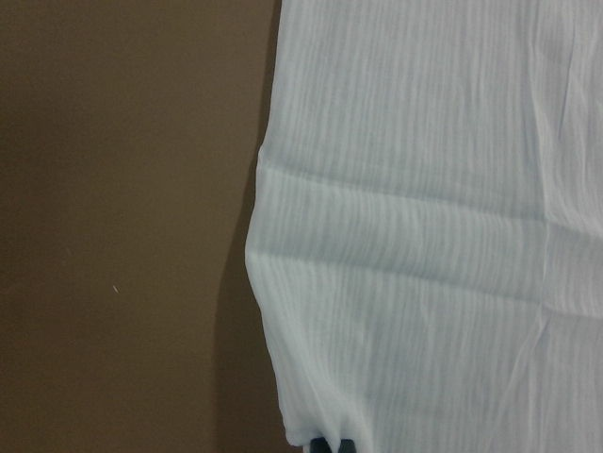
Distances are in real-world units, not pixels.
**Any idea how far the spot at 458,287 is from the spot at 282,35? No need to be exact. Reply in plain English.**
Close to 0.16 meters.

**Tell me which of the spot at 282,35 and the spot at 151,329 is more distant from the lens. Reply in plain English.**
Looks like the spot at 282,35.

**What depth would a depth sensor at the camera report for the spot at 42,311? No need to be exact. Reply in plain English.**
0.18 meters.

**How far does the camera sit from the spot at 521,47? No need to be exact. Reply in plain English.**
That's 0.25 meters.

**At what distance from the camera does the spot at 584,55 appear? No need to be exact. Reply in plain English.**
0.26 meters from the camera.

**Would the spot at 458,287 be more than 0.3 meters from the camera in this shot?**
No

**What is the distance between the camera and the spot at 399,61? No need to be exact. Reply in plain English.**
I'd estimate 0.23 meters.

